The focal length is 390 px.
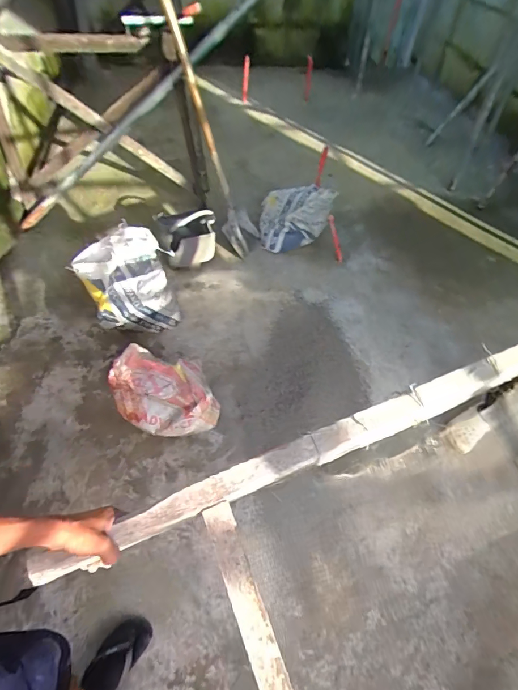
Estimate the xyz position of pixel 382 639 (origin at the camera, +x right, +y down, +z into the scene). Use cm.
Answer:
(36.5, 86.9, 114.8)

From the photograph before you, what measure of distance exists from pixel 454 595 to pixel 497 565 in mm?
199

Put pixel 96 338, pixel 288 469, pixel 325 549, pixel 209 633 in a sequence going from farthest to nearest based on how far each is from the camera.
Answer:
pixel 96 338
pixel 325 549
pixel 209 633
pixel 288 469

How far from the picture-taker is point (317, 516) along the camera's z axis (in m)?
1.327

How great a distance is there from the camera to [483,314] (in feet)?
6.714

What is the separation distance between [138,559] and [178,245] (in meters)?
1.335

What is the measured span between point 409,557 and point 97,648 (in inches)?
38.25

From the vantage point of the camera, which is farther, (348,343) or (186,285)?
(186,285)

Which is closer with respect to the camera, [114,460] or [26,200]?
[114,460]

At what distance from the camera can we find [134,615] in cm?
114.3

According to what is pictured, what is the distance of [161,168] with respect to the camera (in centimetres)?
200.5

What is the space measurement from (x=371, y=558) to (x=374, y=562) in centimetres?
1.4

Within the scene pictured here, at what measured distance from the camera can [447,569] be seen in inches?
49.87

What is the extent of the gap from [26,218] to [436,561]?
233.2cm

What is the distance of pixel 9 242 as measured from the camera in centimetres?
199.9

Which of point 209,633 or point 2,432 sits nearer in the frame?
point 209,633

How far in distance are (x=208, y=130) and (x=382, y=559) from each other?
1867 mm

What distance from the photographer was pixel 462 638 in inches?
45.33

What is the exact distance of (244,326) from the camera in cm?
186.7

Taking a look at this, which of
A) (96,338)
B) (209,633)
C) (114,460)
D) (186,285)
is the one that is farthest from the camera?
(186,285)

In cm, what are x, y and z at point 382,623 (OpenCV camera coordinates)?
(37.1, 83.9, 117.2)

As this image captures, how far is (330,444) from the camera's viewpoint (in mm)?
658

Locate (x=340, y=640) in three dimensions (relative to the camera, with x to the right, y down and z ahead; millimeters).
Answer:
(240, 867, 1139)
